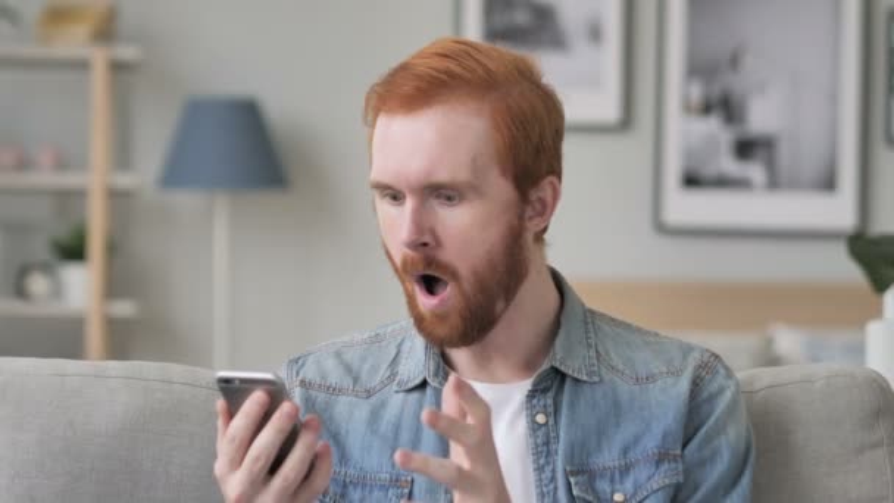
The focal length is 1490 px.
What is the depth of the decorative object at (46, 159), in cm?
474.2
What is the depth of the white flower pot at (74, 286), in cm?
469.5
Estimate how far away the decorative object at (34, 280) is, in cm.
473.0
